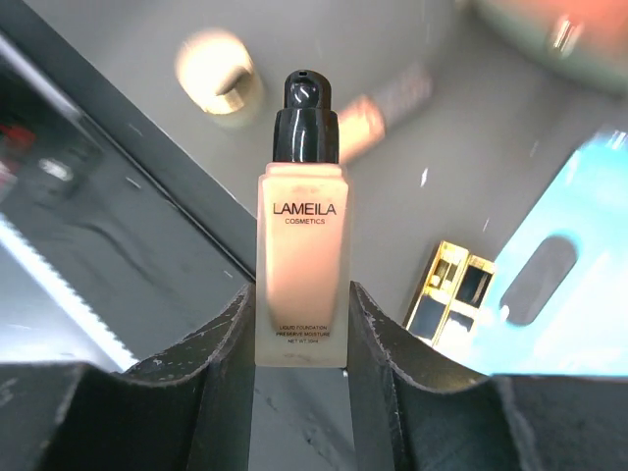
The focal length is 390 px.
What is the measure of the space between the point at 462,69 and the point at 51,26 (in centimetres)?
38.1

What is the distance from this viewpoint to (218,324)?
101 mm

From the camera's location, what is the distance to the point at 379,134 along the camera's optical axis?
321 mm

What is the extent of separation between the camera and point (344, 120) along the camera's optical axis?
0.302m

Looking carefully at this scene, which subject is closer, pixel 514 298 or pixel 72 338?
pixel 514 298

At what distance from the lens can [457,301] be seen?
0.942ft

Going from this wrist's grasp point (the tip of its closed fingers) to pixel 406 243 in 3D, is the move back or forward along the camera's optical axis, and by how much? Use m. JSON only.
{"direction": "forward", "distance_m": 0.168}

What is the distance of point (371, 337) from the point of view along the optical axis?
0.305 ft

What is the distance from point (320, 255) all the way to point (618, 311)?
298 mm

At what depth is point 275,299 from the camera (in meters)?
0.126

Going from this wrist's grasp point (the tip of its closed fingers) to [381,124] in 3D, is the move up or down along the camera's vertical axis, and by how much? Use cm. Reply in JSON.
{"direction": "up", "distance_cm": 11.0}

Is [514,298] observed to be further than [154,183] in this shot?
No

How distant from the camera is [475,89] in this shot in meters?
0.320

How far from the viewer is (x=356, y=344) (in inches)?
4.42

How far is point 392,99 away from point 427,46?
5.5 cm

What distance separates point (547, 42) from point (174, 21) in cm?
32.2

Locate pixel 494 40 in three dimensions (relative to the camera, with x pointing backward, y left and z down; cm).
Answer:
(-32.2, -15.2, -16.8)

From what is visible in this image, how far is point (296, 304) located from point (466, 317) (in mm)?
205

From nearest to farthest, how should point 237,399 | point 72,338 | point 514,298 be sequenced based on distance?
point 237,399 → point 514,298 → point 72,338

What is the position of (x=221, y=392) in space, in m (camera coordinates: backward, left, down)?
(-0.073, 0.018, 0.029)

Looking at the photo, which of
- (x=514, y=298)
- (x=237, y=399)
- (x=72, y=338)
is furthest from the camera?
(x=72, y=338)

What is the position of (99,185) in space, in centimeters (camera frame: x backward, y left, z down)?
(-34.2, 19.2, -4.7)

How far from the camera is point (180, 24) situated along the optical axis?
0.349 metres

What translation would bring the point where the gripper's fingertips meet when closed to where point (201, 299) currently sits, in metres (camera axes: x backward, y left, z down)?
(-0.177, 0.092, 0.032)

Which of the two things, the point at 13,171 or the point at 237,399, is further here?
the point at 13,171

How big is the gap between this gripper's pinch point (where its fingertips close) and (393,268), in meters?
0.181

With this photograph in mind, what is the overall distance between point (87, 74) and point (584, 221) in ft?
1.490
